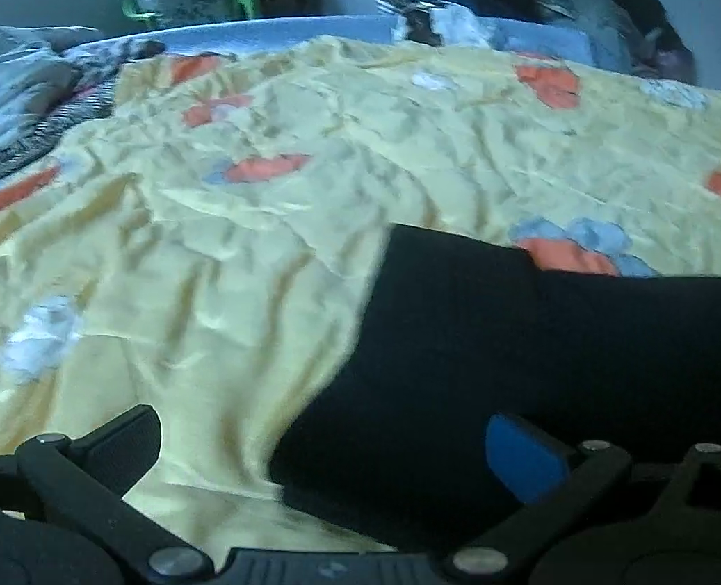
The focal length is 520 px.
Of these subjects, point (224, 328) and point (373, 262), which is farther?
point (373, 262)

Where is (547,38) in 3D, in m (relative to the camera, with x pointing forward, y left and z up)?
(0.899, -0.382, 0.506)

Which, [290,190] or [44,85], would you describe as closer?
[290,190]

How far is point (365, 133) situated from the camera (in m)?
0.46

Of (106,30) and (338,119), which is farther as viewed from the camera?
(106,30)

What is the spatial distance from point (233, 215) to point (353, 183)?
0.09m

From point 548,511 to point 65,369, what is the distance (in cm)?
24.2

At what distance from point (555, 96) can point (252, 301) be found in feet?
1.49

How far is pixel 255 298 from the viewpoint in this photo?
0.27m

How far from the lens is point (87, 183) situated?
1.305ft

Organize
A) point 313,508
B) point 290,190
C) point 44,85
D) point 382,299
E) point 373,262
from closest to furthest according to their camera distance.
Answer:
point 313,508 < point 382,299 < point 373,262 < point 290,190 < point 44,85

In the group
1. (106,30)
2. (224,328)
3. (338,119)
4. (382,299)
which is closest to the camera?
(382,299)

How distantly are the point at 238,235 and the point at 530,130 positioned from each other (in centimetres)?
28.8

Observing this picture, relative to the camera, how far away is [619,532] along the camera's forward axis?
0.213ft

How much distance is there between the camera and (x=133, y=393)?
222 millimetres

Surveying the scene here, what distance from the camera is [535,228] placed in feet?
1.04

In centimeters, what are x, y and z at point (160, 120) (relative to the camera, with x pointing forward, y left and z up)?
(53.0, 22.4, 19.5)

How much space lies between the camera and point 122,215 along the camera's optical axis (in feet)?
1.19

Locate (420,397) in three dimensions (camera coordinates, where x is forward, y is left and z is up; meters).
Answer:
(0.188, -0.022, -0.039)

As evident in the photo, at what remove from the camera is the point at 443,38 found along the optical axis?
0.84m

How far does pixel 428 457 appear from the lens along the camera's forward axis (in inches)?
6.67

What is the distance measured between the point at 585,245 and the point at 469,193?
0.310ft

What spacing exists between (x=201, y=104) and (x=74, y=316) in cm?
37.7
